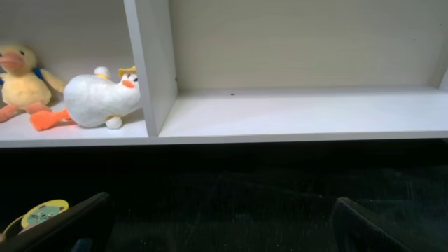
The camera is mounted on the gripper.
Which side of the rattle drum, left or right as the camera sees it, would you poke so that it slides closer to the white duck? Answer: left
Would cropping away the left half of this picture keep the rattle drum in view? Answer: no
Left or right: which direction should I push the white duck to widen its gap from the photo's centre line? Answer: left
